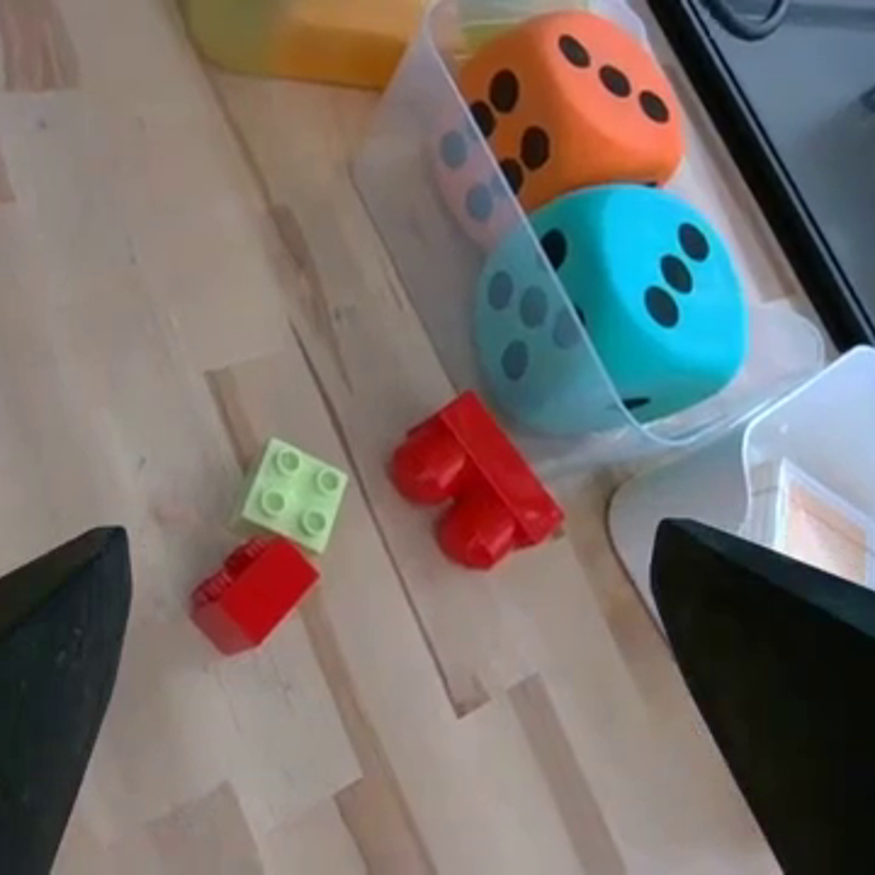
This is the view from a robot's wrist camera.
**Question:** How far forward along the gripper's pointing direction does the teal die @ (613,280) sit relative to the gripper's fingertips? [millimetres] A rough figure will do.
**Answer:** Around 194 millimeters to go.

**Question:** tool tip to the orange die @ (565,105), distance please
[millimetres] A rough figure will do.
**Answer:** That's about 264 millimeters.

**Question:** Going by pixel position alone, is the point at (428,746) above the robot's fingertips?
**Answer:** No.

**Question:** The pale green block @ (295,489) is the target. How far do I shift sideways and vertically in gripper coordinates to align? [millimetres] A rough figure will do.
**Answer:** The gripper should go 26 millimeters to the left and 60 millimeters down.

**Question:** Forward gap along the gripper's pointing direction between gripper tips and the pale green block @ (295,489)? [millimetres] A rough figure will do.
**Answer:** Around 156 millimeters to go.

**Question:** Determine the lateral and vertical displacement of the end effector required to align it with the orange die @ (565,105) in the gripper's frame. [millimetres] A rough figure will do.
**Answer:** Aligning the claw with the orange die @ (565,105) in the gripper frame takes 79 millimeters to the right and 68 millimeters up.

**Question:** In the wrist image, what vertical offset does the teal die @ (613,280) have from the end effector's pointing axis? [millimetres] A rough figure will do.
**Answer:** Target offset 7 millimeters up.

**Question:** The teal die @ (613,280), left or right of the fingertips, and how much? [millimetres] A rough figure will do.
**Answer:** Looks like 89 millimeters to the right.

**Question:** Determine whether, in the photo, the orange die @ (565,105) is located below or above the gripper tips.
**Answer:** In the photo, the orange die @ (565,105) is above the gripper tips.

